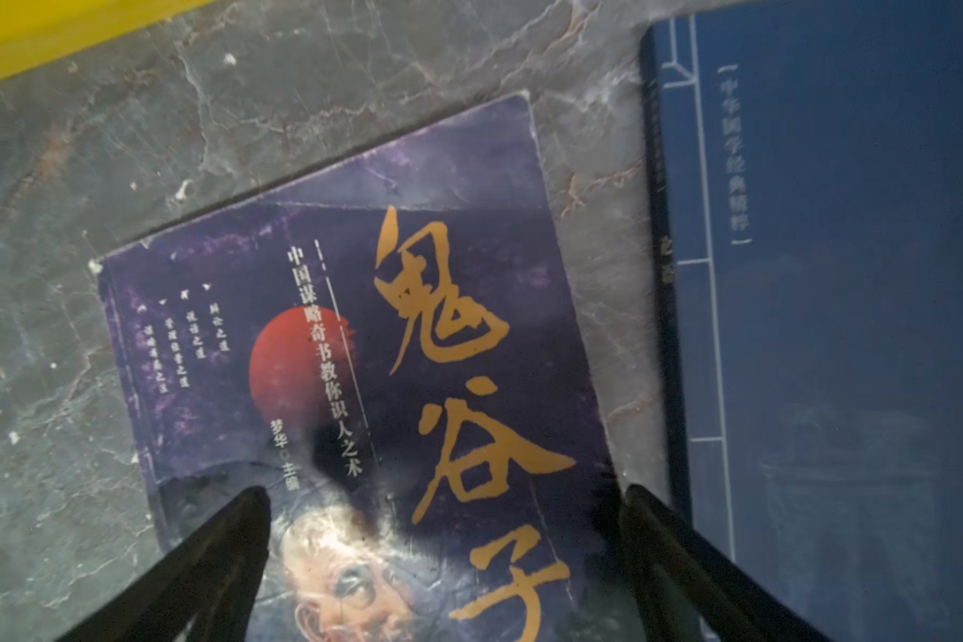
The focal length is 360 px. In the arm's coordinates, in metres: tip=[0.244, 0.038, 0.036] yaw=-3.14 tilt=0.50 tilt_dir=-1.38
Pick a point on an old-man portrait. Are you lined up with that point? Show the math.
Old-man portrait: pixel (352, 589)
Where the gripper would land: (452, 488)
Error right in the image ≈ -0.033 m
Error up in the image ≈ -0.033 m
Image right, in the arm's axes = (cos(yaw), sin(yaw)) = (cos(-3.14), sin(-3.14)) = (-1.000, -0.002)
Image up, in the arm's axes = (-sin(yaw), cos(yaw)) = (0.002, -1.000)
Move = error right × image right + error up × image up = -0.033 × (-1.000, -0.002) + (-0.033) × (0.002, -1.000) = (0.033, 0.033) m
Target = tip + move = (0.244, 0.038) + (0.033, 0.033) = (0.277, 0.071) m
Length of the move = √(0.033² + 0.033²) = 0.047 m
Lined up (within 0.02 m)? 0.047 ≥ 0.02, so no
